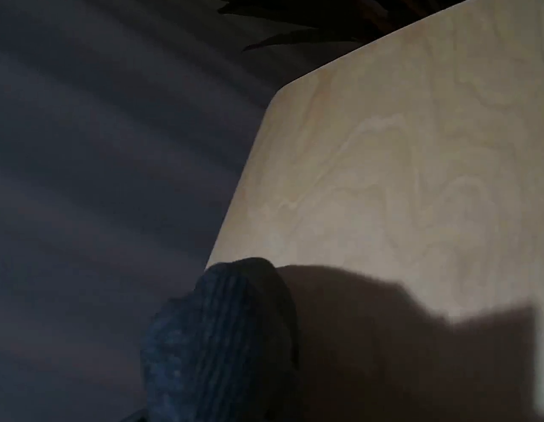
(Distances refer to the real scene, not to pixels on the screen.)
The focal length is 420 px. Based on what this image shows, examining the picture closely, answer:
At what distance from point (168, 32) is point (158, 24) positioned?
27 mm

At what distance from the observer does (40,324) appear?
69.3cm

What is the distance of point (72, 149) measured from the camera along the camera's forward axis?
0.755 metres

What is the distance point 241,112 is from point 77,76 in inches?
14.11

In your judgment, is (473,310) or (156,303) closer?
(473,310)

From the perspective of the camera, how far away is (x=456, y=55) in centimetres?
23.6

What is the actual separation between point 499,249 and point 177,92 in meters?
0.815

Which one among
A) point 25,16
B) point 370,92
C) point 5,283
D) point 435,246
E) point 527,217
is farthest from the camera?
point 25,16

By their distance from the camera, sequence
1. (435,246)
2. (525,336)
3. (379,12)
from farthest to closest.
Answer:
(379,12) > (435,246) > (525,336)

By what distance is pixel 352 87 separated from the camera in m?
0.302

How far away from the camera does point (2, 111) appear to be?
69.1cm

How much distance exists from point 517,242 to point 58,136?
0.777 m

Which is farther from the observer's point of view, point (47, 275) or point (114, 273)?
point (114, 273)

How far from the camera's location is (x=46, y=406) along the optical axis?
68.5cm

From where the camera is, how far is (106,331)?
2.496ft

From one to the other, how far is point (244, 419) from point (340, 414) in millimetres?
113

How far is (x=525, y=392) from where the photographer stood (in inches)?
5.21

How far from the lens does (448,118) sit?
0.221 metres

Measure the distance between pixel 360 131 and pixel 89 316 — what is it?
2.202 feet

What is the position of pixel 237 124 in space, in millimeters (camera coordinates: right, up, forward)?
(-72, 196, 957)

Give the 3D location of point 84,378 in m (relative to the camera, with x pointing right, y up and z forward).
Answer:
(-0.364, -0.325, 0.731)

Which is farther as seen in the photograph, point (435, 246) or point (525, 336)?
point (435, 246)

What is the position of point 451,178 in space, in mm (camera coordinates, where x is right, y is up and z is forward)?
(83, 16, 201)
